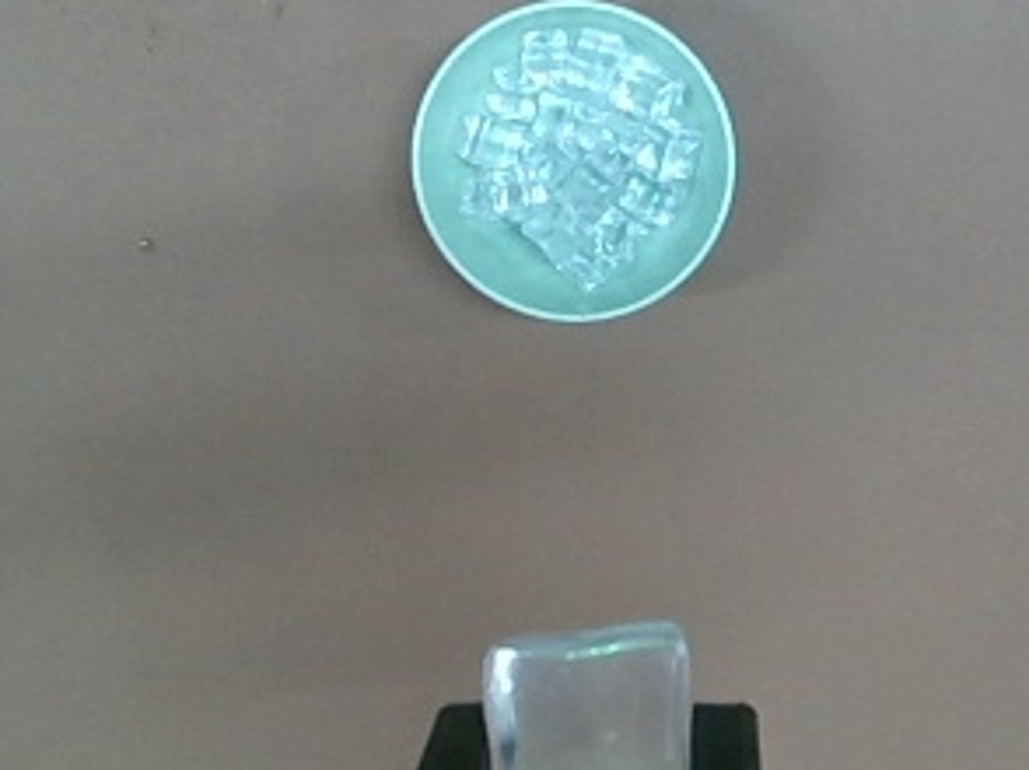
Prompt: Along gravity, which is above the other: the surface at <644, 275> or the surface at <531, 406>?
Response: It's the surface at <644, 275>.

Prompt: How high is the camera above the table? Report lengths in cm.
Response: The camera is at 60.7 centimeters.

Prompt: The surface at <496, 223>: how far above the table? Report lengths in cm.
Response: Its height is 3.1 centimeters.

